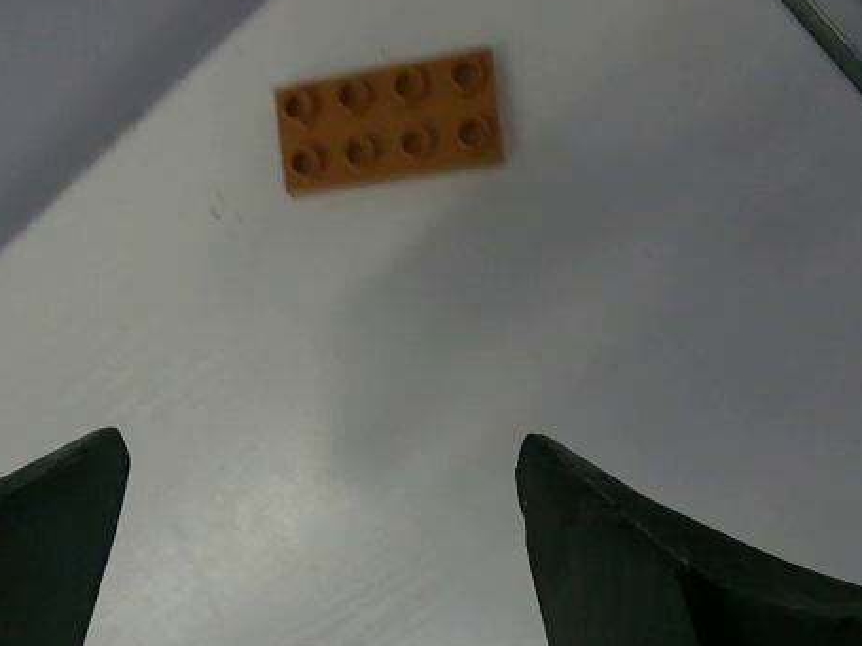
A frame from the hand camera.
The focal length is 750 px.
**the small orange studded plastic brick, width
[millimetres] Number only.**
30

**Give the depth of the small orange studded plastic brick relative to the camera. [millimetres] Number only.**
208

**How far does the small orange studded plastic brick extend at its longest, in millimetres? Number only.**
62

